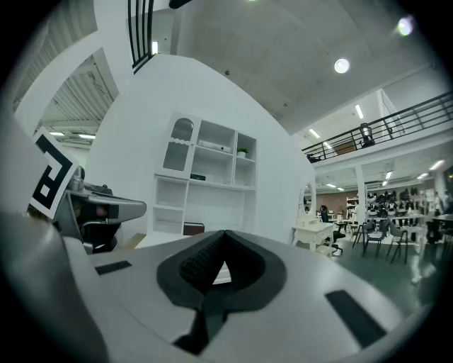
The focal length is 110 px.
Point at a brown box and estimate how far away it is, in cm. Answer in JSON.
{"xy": [192, 229], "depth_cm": 91.8}
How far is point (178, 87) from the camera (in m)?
1.185
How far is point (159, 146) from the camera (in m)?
1.017
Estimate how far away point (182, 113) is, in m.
0.927
